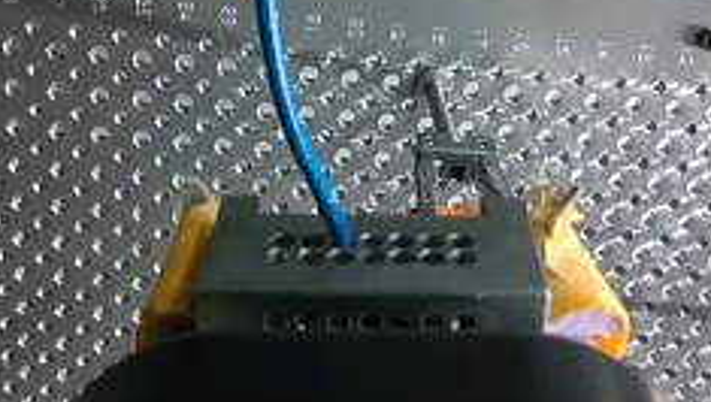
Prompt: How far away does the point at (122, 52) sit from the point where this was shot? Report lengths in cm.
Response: 46.0 cm

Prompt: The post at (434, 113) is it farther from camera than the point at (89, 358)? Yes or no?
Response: no

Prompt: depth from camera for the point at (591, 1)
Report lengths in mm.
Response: 445 mm

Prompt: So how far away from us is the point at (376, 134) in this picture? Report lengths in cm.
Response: 47.4 cm

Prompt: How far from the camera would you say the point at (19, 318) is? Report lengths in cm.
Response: 51.7 cm

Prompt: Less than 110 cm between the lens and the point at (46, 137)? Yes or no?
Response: yes

